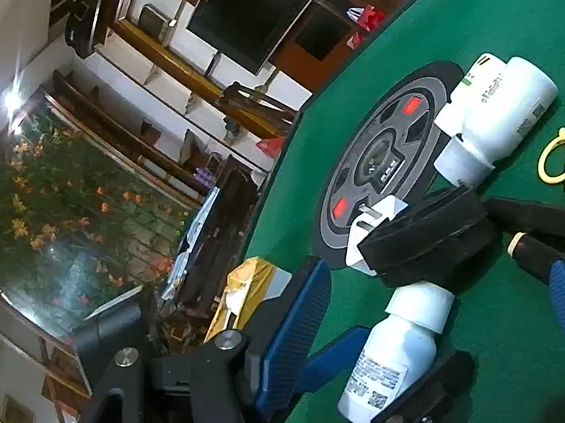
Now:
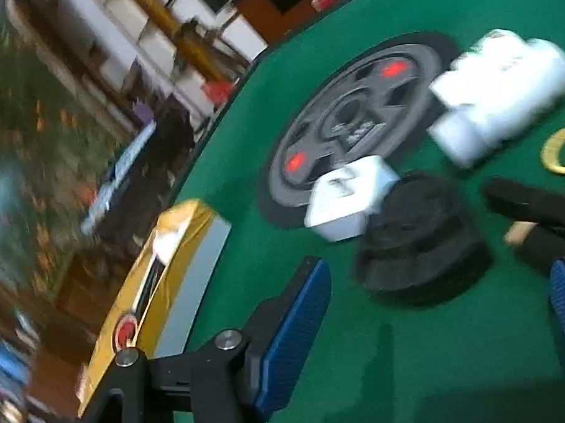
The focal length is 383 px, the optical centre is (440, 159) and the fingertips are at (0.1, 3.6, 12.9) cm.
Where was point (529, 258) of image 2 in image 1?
[531, 268]
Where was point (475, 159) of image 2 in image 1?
[478, 182]
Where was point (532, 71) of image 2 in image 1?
[511, 89]
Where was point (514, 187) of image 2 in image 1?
[508, 205]
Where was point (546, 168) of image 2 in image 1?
[541, 180]
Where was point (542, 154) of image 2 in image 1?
[538, 167]
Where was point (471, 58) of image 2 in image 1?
[462, 88]
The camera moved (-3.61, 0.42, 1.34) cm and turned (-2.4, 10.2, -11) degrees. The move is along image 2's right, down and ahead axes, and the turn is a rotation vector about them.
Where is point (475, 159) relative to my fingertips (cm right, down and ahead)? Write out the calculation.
Same point in image 1: (478, 182)
Lens distortion: small
Without the rotation = (478, 182) rotated by (2.4, -10.2, 11) degrees = (406, 166)
Disparity in x = 406 − 475 = -69 px
Pixels from centre = 406 − 440 = -34 px
Depth = (focal length × move right − pixels from centre × move ahead) / disparity = (383 × (-3.61) − (-34) × 1.34) / (-69) = (-1382.63 − (-45.56)) / (-69) = -1337.07 / (-69) = 19.4 cm
Right of the camera = (x − centre x) × depth / focal length = (475 − 440) × 19.4 / 383 = 1.8 cm
Down from the camera = (y − centre y) × depth / focal length = (159 − 159) × 19.4 / 383 = 0.0 cm
Offset = (right, down, depth) − fingertips = (1.8, 0.0, 19.4) − (0.1, 3.6, 12.9) = (1.7, -3.6, 6.5) cm
Is that point where the fingertips would close? no
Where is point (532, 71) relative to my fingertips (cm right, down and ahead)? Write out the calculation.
Same point in image 1: (511, 89)
Lens distortion: small
Without the rotation = (511, 89) rotated by (2.4, -10.2, 11) degrees = (456, 82)
Disparity in x = 456 − 532 = -76 px
Pixels from centre = 456 − 440 = 16 px
Depth = (focal length × move right − pixels from centre × move ahead) / disparity = (383 × (-3.61) − 16 × 1.34) / (-76) = (-1382.63 − 21.44) / (-76) = -1404.07 / (-76) = 18.5 cm
Right of the camera ≈ 4.6 cm
Down from the camera ≈ -4.4 cm
Offset = (right, down, depth) − fingertips = (4.6, -4.4, 18.5) − (0.1, 3.6, 12.9) = (4.5, -8.0, 5.6) cm
Is that point where the fingertips would close? no
